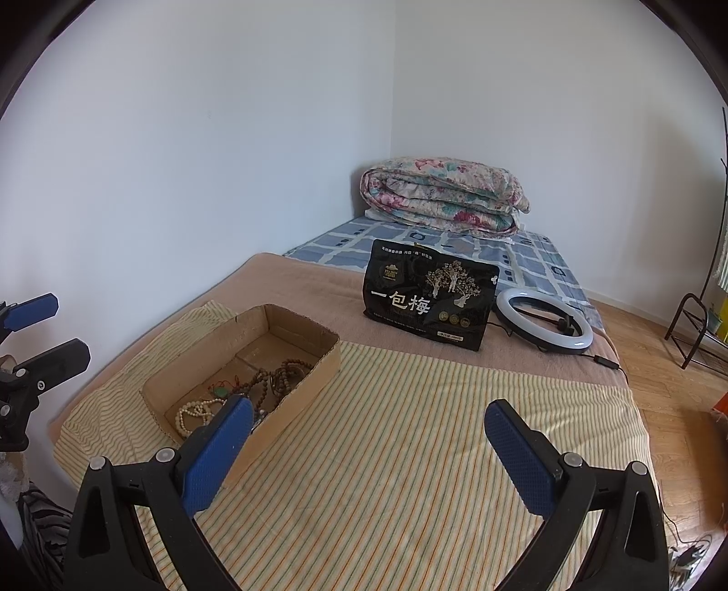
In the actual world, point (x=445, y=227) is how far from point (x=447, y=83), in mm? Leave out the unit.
946
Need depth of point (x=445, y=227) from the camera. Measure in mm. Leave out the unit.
1149
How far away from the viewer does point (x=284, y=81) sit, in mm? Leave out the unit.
589
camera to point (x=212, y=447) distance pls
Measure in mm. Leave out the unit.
69
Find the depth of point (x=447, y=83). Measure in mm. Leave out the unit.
1137
